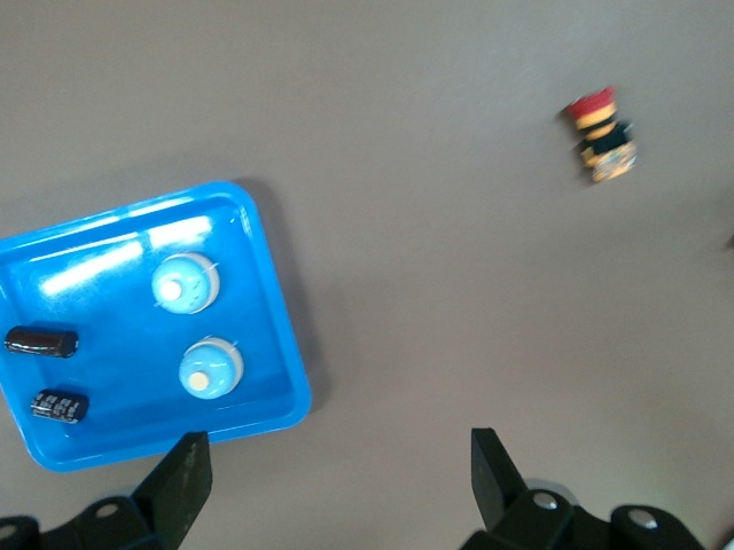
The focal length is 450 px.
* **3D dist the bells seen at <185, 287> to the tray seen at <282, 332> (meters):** 0.10
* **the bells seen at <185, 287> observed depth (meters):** 0.43
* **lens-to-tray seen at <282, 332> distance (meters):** 0.45
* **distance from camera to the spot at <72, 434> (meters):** 0.50
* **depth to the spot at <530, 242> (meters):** 0.45
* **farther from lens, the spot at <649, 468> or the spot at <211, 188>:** spot at <649, 468>
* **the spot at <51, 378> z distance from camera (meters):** 0.50
